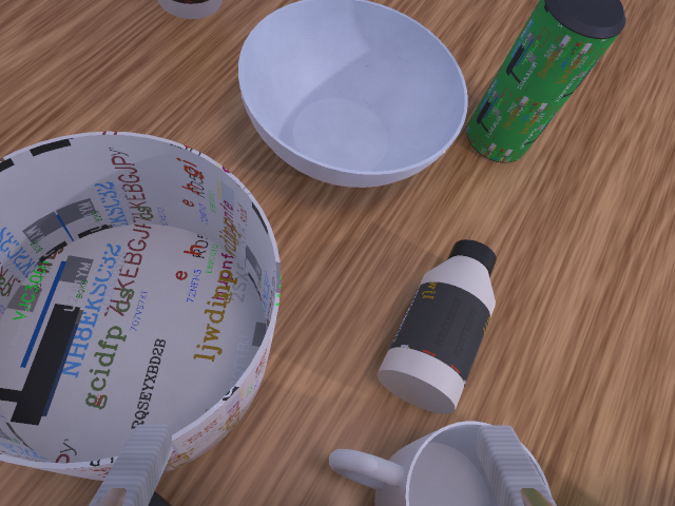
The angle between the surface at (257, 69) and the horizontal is 63°.
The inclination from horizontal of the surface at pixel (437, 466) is 0°.
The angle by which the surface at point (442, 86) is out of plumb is 23°.
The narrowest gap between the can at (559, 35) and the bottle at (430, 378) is 0.102 metres.
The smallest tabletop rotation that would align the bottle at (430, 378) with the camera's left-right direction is 63°.
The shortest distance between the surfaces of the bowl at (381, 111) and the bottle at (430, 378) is 0.053 metres.
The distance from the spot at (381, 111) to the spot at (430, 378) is 0.228 metres.
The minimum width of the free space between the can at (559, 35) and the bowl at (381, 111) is 0.026 metres.
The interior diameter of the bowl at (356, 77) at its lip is 0.153 metres.
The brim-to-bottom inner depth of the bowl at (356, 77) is 0.062 metres.
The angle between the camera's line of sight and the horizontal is 62°.
